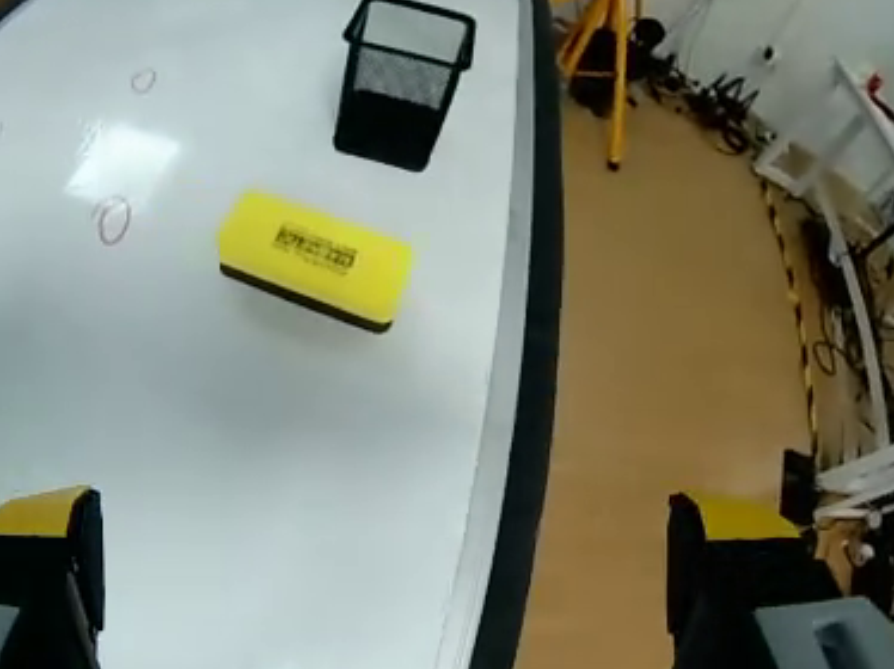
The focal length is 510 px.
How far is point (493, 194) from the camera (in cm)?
36.3
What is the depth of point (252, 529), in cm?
22.1
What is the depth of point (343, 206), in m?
0.33
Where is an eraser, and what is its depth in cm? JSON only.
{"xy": [309, 256], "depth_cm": 27.6}
